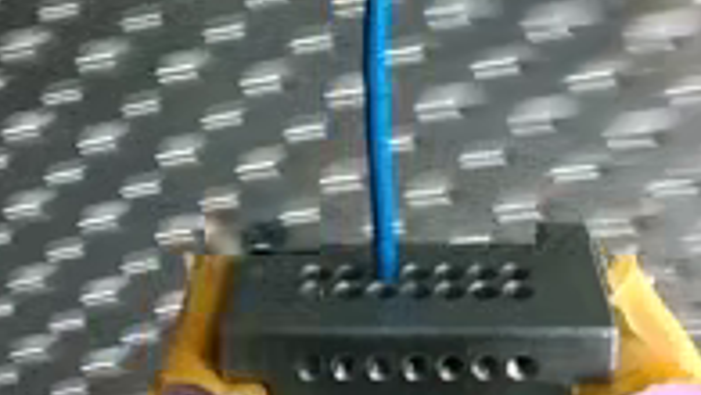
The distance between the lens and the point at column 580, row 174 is 8.8 inches.
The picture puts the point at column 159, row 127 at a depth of 9.8 inches.
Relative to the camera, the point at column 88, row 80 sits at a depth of 9.8 inches.
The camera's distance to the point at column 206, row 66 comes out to 9.4 inches.
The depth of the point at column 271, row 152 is 9.6 inches.
